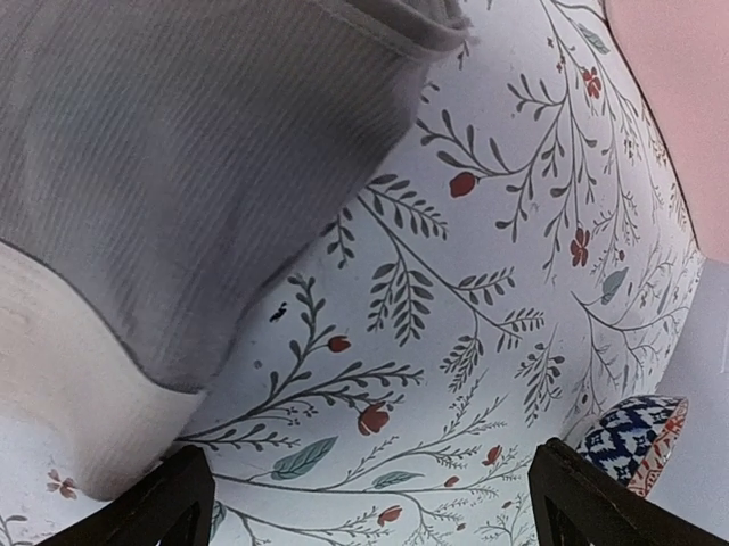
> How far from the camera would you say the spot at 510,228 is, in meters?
I'd say 0.129 meters.
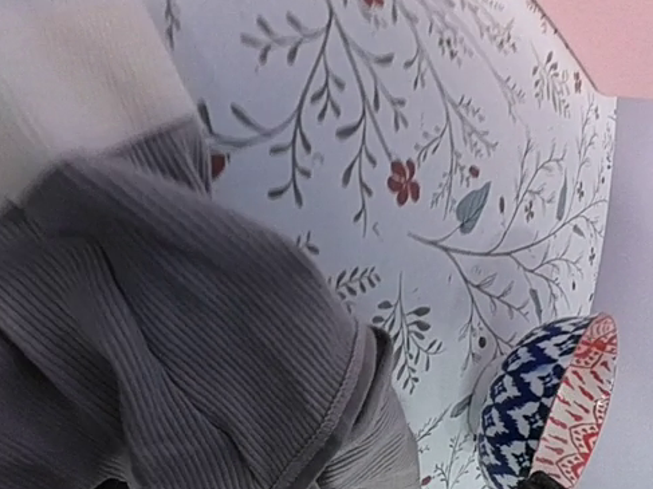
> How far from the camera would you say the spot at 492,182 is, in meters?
I'd say 0.215 meters.
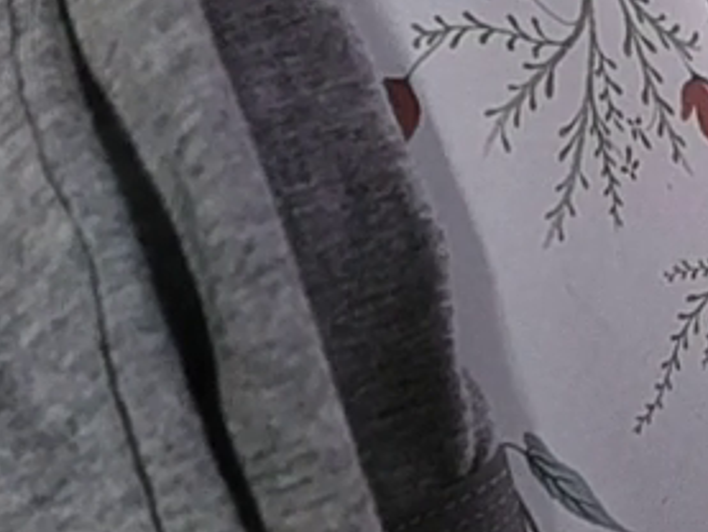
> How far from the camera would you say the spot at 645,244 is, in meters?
I'd say 0.161 meters.
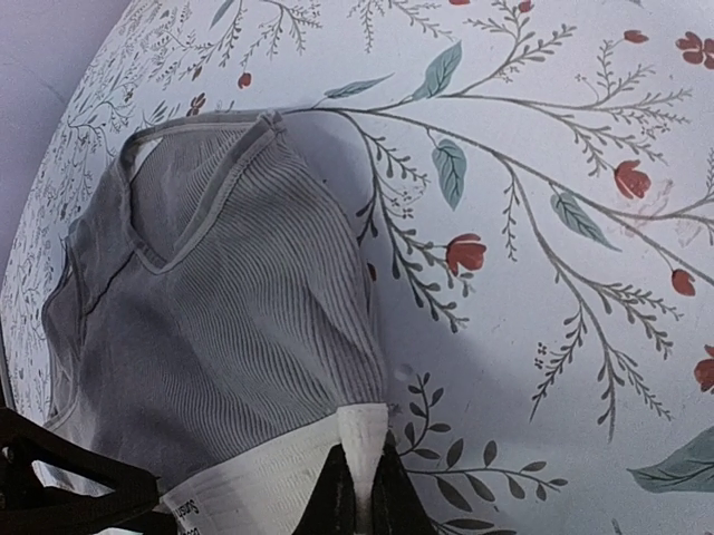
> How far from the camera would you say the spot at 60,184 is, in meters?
I'd say 0.306 meters.
